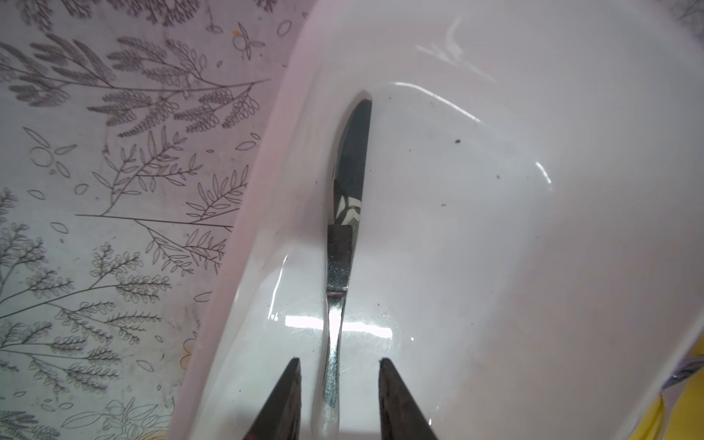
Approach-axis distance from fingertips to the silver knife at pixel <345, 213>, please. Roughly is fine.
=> 6 cm
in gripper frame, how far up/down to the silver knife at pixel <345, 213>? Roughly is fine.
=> 4 cm up
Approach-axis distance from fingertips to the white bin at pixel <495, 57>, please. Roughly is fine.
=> 8 cm
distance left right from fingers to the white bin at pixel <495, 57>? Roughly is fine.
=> 8 cm right
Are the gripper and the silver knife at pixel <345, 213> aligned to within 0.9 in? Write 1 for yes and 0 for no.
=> 0
